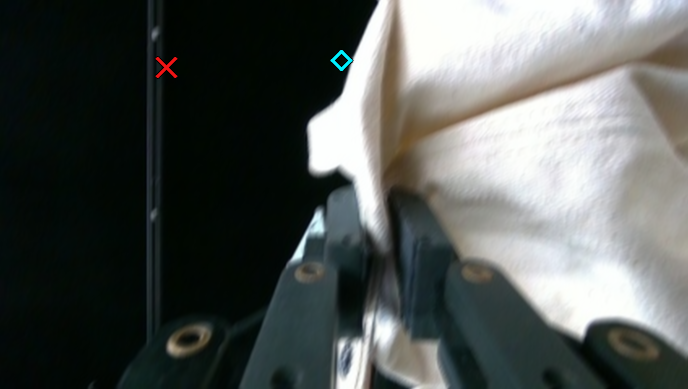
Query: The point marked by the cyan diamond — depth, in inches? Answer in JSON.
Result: {"result_in": 49.4}
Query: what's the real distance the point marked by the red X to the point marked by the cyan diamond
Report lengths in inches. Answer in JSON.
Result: {"result_in": 22.4}
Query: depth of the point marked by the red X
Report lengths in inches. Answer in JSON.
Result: {"result_in": 40.6}
